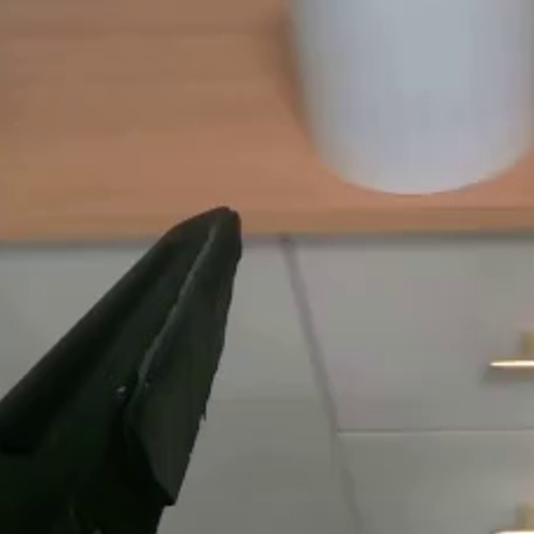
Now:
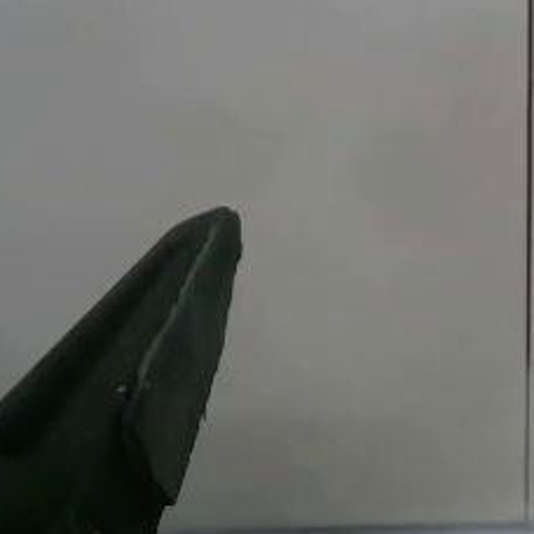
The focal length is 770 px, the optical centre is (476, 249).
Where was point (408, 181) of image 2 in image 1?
[276, 474]
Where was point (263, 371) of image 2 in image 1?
out of view
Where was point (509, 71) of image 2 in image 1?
[328, 429]
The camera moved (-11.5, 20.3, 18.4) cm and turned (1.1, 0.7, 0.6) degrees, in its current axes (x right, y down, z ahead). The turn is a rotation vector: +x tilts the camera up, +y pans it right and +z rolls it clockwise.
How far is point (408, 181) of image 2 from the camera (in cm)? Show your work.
Same point in image 1: (276, 474)
Lens distortion: small
Without the rotation = (276, 474) rotated by (-1.1, -0.7, -0.6) degrees = (267, 493)
Shift in y = 493 − 181 = 312 px
Pixels from centre = 493 − 249 = 244 px
Depth = (focal length × move down − pixels from centre × move ahead) / shift = (770 × 20.3 − 244 × 18.4) / 312 = (15631 − 4489.6) / 312 = 11141.4 / 312 = 35.7 cm
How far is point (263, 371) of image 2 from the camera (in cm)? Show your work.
Same point in image 1: out of view, so can't triangulate
Depth ≈ 44.7 cm
